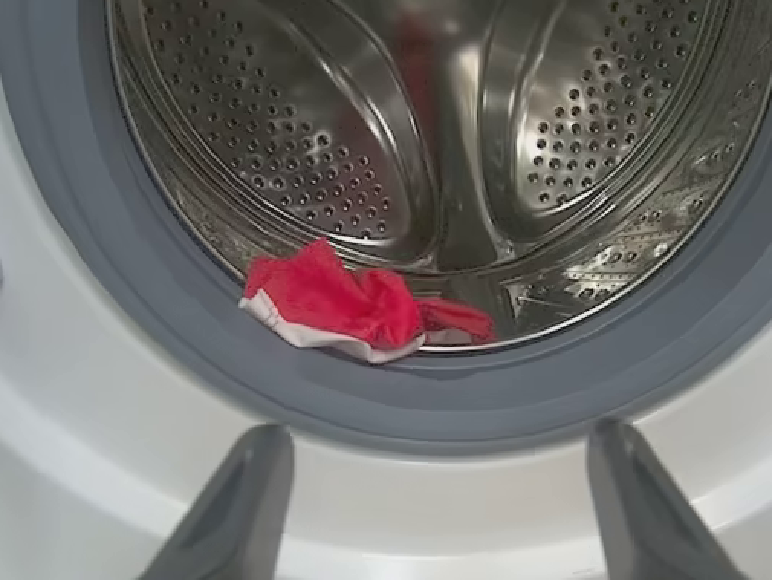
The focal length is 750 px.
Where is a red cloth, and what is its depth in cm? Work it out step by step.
Pixel: (318, 302)
Edges: (348, 351), (385, 271)
Span in the image = √((385 − 348)² + (351 − 271)²) = 88 px
Actual span ≈ 4.9 cm
Depth = focal length × actual span ÷ span in the image = 750 × 4.9 ÷ 88 = 41.8 cm
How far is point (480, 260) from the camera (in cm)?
67.8
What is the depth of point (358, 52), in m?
0.608
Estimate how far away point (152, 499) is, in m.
0.365
